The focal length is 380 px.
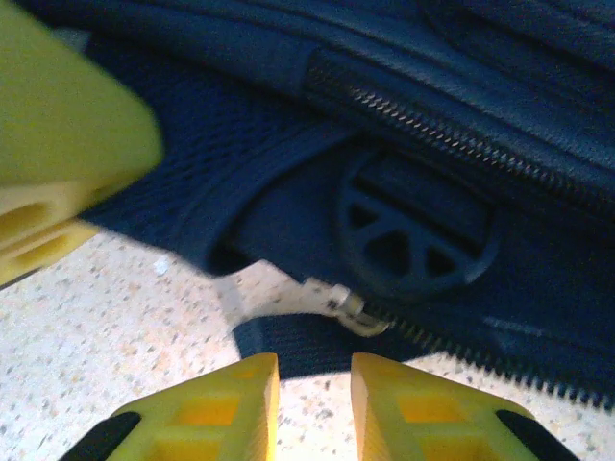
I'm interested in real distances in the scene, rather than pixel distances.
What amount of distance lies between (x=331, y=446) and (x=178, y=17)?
16.2 centimetres

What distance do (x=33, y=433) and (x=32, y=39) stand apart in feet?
0.683

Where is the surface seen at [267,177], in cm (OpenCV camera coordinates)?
(-0.8, -1.1, 7.0)

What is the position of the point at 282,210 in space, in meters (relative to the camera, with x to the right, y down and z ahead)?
(-0.005, -0.004, 0.071)

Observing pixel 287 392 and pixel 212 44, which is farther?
pixel 287 392

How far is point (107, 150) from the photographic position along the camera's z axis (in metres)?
0.062

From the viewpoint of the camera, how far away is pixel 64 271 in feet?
0.661

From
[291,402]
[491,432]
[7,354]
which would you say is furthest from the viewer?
[7,354]

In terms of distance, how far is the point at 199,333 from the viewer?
0.592 feet

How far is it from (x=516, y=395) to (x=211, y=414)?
0.132 m

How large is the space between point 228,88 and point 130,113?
2.1 centimetres

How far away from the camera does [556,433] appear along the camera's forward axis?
145mm

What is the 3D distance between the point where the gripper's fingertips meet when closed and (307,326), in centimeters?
6.5

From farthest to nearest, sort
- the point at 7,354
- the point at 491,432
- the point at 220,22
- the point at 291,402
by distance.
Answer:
the point at 7,354 > the point at 291,402 > the point at 220,22 > the point at 491,432

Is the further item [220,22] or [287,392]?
[287,392]

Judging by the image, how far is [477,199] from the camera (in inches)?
2.92

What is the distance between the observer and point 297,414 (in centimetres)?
16.5

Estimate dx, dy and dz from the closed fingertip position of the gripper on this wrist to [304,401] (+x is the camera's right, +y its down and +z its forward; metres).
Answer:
(-0.003, 0.039, 0.072)

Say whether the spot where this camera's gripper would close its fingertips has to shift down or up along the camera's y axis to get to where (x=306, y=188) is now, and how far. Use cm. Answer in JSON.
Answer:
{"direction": "up", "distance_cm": 4.3}

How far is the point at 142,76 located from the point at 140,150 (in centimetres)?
2.3

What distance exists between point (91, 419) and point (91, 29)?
177 millimetres

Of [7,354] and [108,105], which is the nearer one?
[108,105]

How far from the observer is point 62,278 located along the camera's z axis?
201 millimetres

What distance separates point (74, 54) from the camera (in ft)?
0.200

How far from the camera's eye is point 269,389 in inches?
3.06

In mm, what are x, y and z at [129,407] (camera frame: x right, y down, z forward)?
(-32, 31, 66)

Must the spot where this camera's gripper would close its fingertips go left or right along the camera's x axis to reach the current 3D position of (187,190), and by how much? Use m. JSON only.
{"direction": "left", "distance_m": 0.024}
